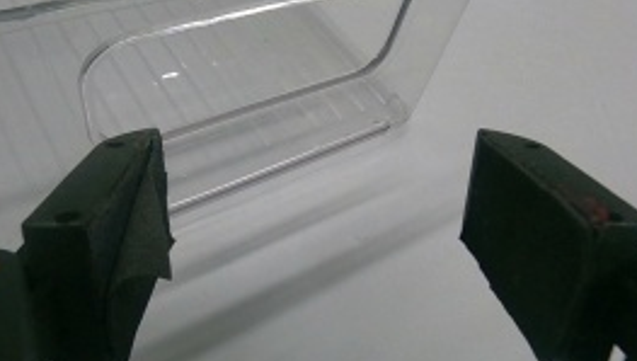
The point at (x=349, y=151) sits 19.0 centimetres from the camera.
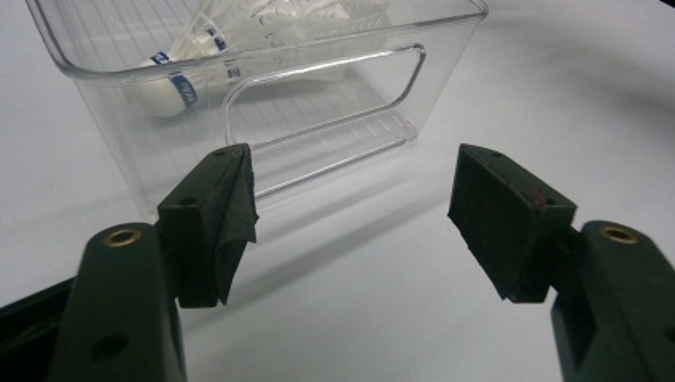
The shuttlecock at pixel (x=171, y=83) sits 9.0 centimetres from the camera.
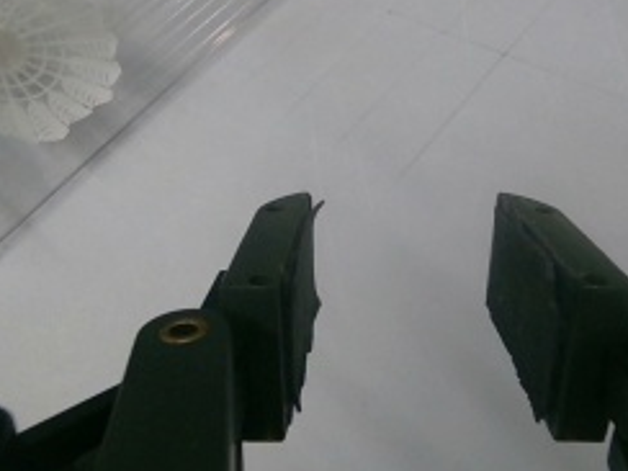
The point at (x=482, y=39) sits 22.9 centimetres from the camera.
